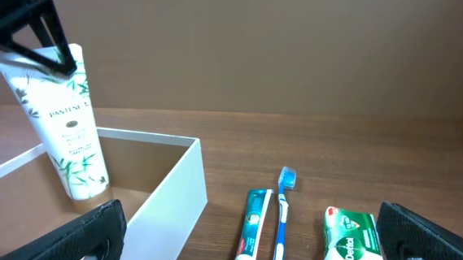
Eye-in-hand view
Question: What's the distance from the claw tips to the white Pantene tube? A rough figure will do.
Answer: ~298 mm

